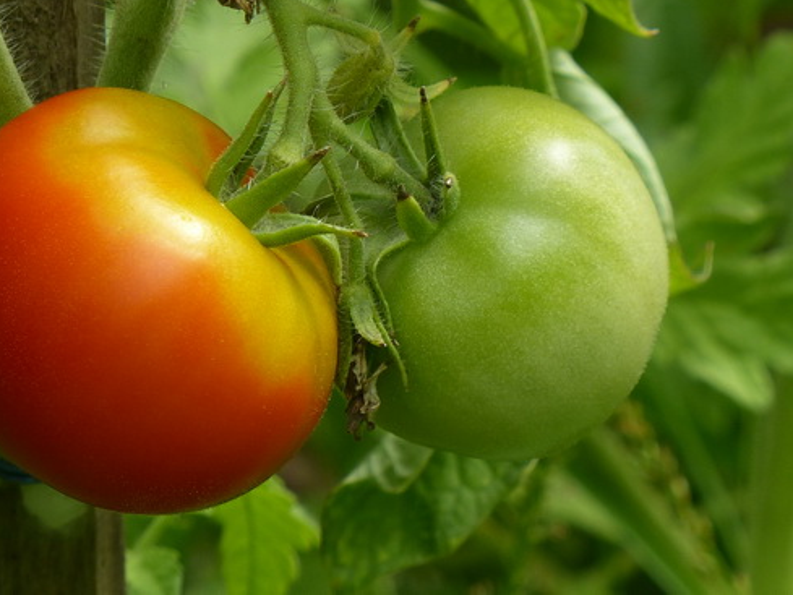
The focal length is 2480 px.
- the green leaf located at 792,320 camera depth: 62.9 centimeters
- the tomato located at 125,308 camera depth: 37.7 centimeters
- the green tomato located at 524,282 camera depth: 40.7 centimeters
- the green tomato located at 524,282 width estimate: 6.0 centimeters
